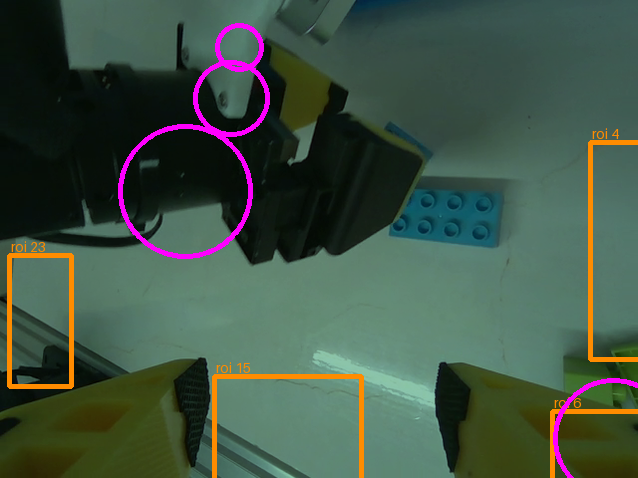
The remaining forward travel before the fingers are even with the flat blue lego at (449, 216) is 0.146 m.
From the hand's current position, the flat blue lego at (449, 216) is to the right.
